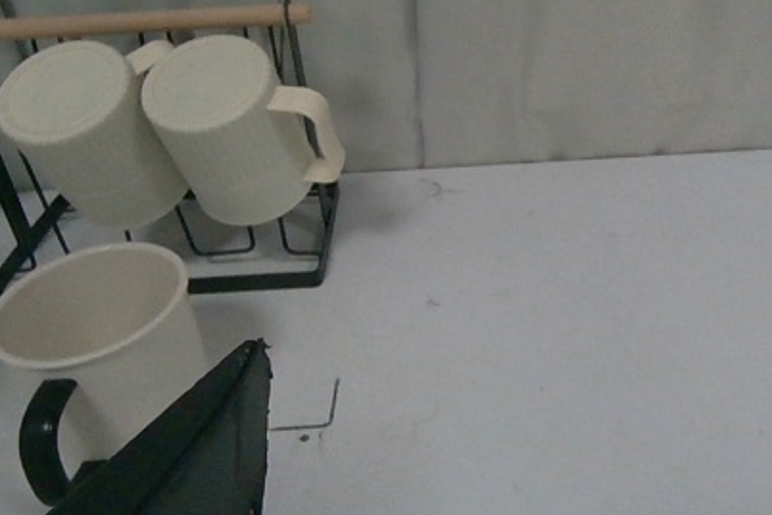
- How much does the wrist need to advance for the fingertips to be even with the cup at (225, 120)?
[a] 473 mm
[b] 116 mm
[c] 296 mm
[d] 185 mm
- [c]
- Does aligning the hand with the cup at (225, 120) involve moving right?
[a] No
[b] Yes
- [a]
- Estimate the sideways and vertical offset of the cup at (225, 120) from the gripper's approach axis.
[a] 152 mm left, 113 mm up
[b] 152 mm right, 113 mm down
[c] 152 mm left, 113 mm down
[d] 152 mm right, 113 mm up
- [c]
